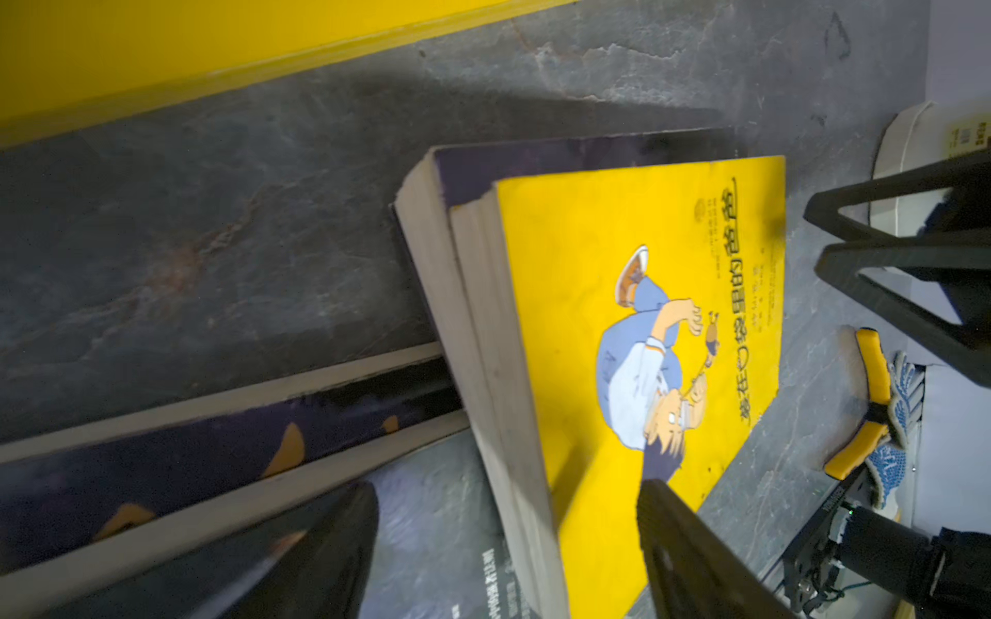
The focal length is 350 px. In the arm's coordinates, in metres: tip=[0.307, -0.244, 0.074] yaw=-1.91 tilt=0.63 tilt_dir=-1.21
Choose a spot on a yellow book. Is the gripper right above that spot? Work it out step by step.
Yellow book: pixel (604, 280)
Going straight down, the gripper lands at: (451, 451)
Offset right in the image ≈ 0.037 m
Offset up in the image ≈ 0.057 m
Image right, in the arm's axes = (cos(yaw), sin(yaw)) = (cos(-1.91), sin(-1.91)) = (-0.333, -0.943)
Image up, in the arm's axes = (-sin(yaw), cos(yaw)) = (0.943, -0.333)
Move = offset right × image right + offset up × image up = 0.037 × (-0.333, -0.943) + 0.057 × (0.943, -0.333) = (0.041, -0.054) m
New position = tip + move = (0.307, -0.244) + (0.041, -0.054) = (0.348, -0.298) m
Distance to move = √(0.041² + (-0.054)²) = 0.068 m
Lined up (within 0.02 m)? 0.068 ≥ 0.02, so no
